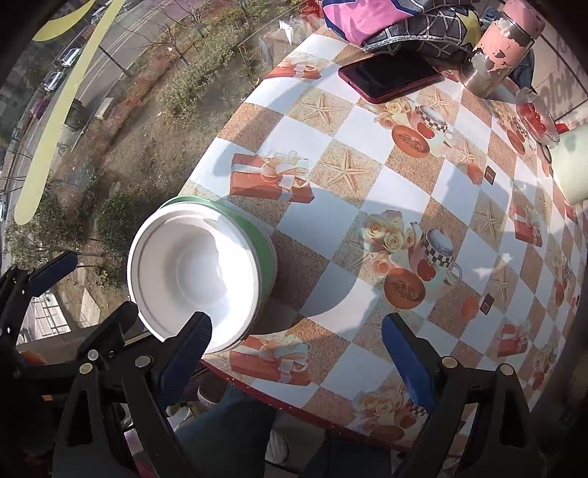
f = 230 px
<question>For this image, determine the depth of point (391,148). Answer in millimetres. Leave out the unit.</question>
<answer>179</answer>
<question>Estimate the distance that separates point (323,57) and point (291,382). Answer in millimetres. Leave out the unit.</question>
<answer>338</answer>
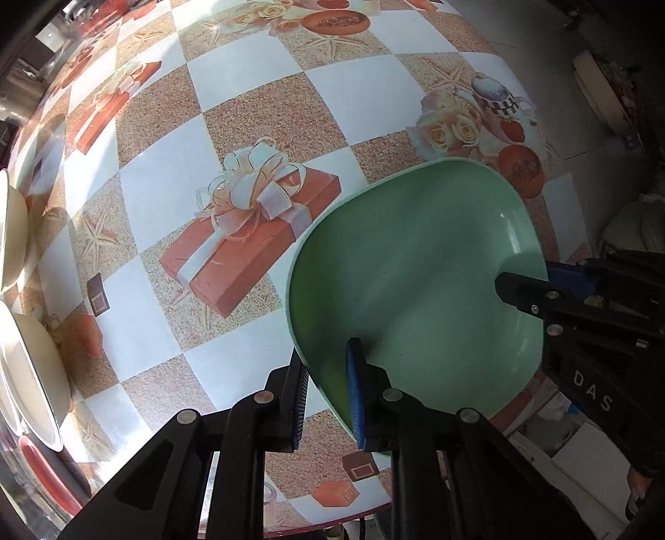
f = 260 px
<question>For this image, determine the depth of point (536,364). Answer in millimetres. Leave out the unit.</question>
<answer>113</answer>
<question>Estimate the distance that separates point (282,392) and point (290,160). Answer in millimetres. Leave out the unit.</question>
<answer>109</answer>
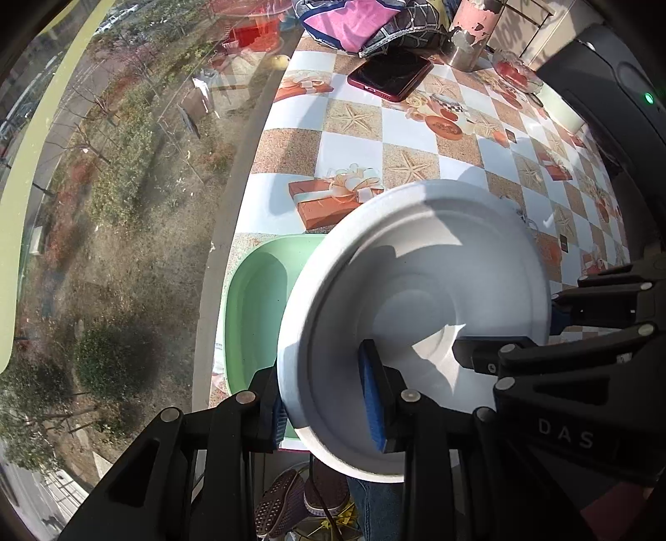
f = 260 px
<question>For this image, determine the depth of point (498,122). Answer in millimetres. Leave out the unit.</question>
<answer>240</answer>
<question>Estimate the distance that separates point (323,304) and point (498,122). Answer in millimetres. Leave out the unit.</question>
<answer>359</answer>
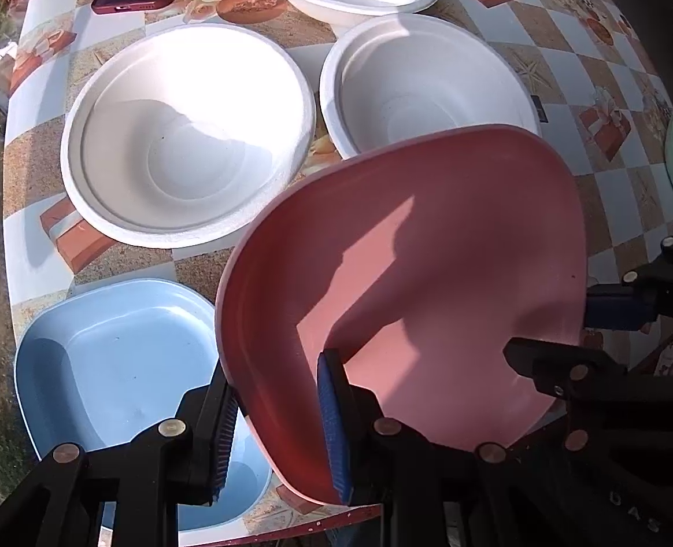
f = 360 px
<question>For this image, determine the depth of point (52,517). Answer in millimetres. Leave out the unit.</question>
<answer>37</answer>
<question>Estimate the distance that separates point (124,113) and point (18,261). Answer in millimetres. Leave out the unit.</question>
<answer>123</answer>
